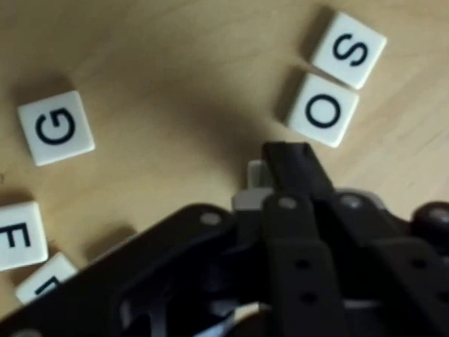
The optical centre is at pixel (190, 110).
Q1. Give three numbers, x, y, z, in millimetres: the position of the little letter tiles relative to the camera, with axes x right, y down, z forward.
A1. (-40, 5, 164)

